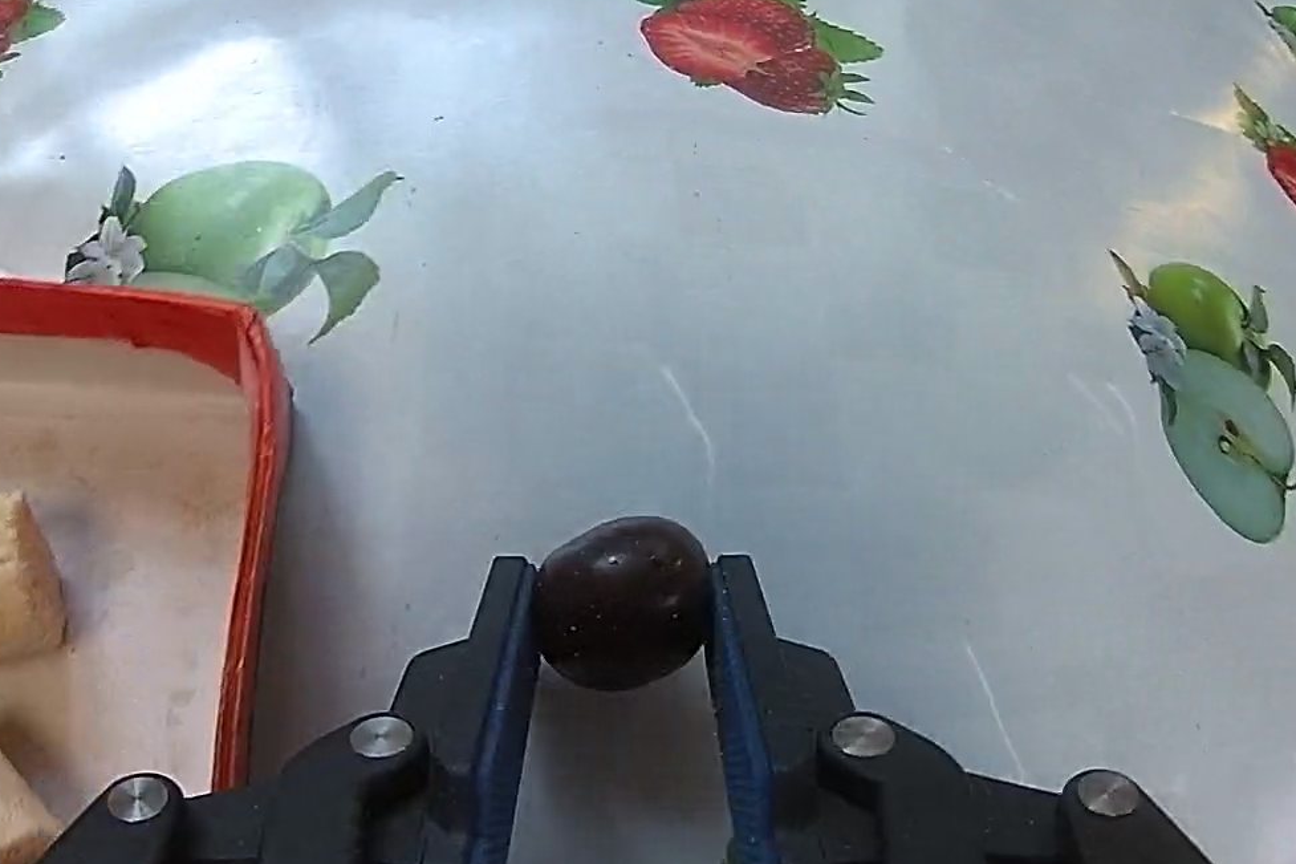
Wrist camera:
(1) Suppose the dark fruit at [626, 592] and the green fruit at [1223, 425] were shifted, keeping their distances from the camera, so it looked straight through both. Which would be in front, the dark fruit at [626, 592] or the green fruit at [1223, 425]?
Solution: the dark fruit
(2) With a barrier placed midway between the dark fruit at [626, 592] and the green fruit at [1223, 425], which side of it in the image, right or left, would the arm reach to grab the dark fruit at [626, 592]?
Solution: left
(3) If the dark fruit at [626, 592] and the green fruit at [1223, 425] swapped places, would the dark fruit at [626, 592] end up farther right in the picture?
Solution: yes
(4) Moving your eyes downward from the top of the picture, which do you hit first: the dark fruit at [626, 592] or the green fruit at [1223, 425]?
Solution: the green fruit
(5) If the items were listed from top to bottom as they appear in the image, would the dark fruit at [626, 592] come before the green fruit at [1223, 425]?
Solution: no
